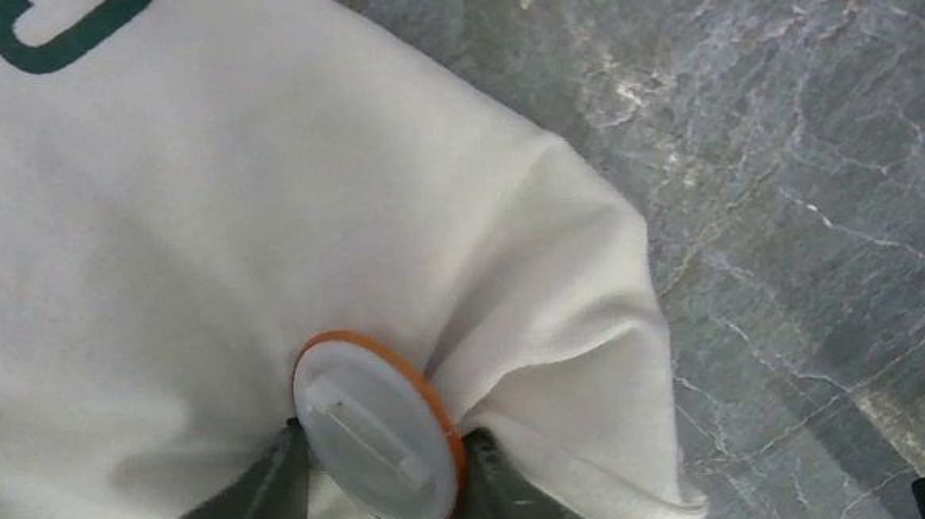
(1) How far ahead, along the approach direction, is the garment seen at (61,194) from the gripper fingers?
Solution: approximately 1.1 centimetres
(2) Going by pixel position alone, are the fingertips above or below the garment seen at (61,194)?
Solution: below
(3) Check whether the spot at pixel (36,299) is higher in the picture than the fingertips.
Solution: yes
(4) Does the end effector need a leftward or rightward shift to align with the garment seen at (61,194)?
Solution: left
